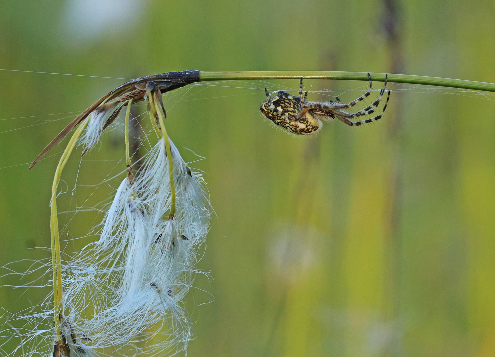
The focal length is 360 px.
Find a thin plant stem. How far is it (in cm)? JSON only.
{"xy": [56, 226], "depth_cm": 5.6}
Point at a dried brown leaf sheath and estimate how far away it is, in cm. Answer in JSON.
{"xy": [125, 95], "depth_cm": 6.1}
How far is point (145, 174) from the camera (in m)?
0.067
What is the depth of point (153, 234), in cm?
6.6
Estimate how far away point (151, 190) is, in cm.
6.8
